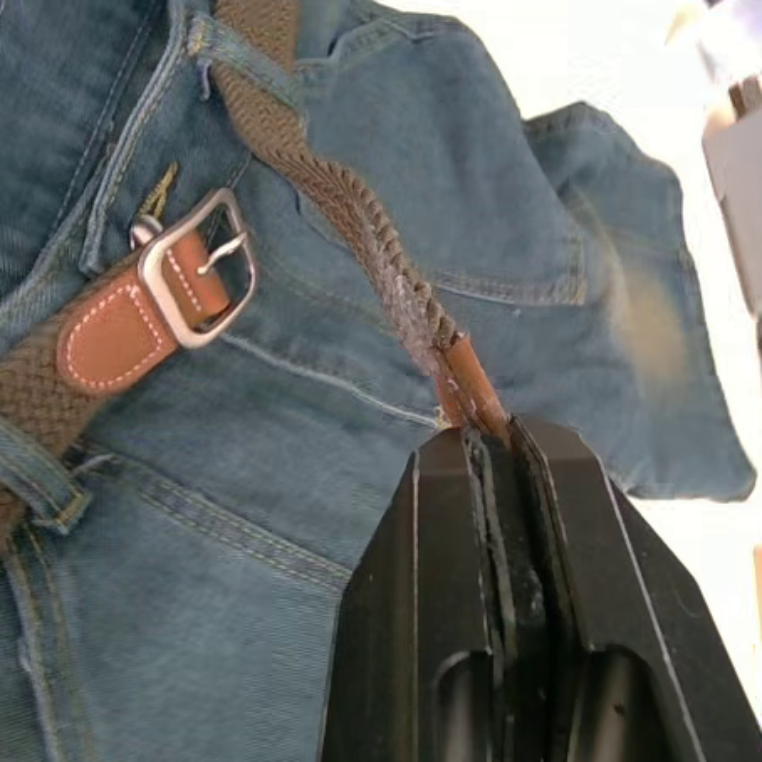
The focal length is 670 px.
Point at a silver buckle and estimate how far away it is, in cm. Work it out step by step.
Location: (151, 259)
Endpoints: (177, 221), (235, 318)
Size in the image = √((235 − 177)² + (318 − 221)²) = 113 px
Real size ≈ 3.6 cm
Depth = focal length × real size ÷ size in the image = 670 × 3.6 ÷ 113 = 21.3 cm
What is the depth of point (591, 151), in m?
0.417
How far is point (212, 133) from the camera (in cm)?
23.1
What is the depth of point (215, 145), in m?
0.233
